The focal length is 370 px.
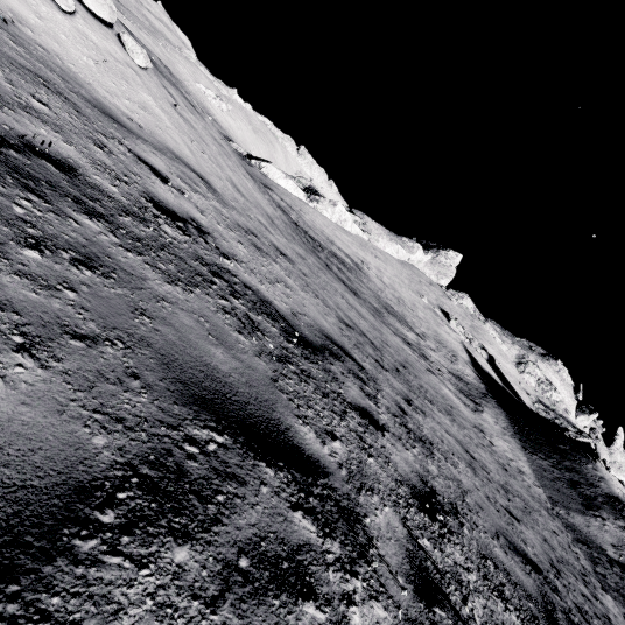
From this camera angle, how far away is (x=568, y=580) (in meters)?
7.46

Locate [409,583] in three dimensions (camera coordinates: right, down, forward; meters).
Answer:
(0.59, 1.66, 2.26)

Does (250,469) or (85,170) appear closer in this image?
(250,469)

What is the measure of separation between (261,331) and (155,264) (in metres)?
1.19

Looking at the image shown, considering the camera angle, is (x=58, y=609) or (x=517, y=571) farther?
(x=517, y=571)

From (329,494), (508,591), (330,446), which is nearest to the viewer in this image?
(329,494)

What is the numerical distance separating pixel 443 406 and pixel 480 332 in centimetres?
3570

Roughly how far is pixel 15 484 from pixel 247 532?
34.3 inches

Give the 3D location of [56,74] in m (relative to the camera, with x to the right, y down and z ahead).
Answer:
(-3.27, -3.04, 4.68)

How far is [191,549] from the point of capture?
122 cm

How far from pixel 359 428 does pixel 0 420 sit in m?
3.14

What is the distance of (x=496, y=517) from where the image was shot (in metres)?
6.16

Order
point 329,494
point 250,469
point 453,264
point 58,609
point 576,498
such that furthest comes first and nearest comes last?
1. point 453,264
2. point 576,498
3. point 329,494
4. point 250,469
5. point 58,609

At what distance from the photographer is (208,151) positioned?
349 inches

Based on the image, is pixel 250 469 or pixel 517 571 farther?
pixel 517 571

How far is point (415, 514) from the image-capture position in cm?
322

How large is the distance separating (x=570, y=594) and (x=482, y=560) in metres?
4.46

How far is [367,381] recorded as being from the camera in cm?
583

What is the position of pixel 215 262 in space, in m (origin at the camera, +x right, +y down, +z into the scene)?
(-1.13, -0.56, 4.25)

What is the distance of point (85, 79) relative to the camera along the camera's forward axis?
18.5ft

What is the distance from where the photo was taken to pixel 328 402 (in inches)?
139

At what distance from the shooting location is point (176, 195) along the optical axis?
15.9 ft

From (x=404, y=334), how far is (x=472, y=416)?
584 centimetres
